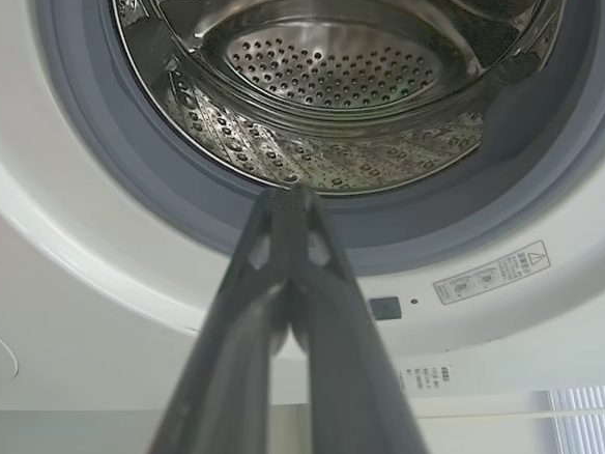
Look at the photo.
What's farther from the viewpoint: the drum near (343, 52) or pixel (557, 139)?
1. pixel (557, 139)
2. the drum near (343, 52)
2
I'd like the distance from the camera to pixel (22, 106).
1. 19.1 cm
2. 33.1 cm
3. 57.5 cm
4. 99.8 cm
2
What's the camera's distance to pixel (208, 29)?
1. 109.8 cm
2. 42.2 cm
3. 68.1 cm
3
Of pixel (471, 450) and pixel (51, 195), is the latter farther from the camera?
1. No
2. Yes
1
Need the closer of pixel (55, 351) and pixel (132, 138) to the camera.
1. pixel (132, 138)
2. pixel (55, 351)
1
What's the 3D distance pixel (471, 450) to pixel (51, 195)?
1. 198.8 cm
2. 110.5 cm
1
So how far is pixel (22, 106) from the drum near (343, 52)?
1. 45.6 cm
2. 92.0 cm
1
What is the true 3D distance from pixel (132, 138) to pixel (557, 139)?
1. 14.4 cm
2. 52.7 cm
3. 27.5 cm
3
